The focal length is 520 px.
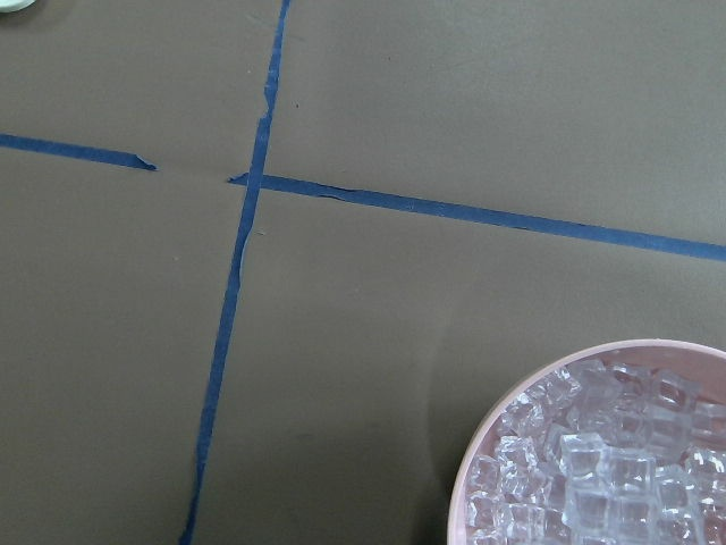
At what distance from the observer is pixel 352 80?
376 mm

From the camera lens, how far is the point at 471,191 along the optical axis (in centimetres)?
36.6

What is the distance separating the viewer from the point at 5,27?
400mm

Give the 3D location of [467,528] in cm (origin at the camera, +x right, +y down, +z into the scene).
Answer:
(6.1, 15.1, 30.7)

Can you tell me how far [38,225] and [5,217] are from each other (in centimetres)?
2.7

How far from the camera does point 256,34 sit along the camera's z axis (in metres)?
0.384

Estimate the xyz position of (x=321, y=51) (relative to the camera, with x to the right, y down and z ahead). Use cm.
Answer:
(-3.1, -15.8, 37.9)

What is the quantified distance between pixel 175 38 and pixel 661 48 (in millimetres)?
348

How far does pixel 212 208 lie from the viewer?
379 mm

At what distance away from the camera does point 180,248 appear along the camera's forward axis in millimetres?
379

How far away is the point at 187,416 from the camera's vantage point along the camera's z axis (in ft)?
1.221

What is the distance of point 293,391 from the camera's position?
1.205 feet

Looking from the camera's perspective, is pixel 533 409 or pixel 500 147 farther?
pixel 500 147

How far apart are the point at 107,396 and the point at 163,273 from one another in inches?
3.85

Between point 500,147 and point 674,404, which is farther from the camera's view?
point 500,147

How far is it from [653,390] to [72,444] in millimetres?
390

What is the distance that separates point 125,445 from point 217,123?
241mm

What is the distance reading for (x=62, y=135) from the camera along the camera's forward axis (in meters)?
0.391

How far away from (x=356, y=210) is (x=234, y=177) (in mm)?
92

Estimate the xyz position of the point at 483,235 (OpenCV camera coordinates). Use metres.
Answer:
(0.083, -0.024, 0.364)

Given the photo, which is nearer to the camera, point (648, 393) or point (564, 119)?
point (648, 393)
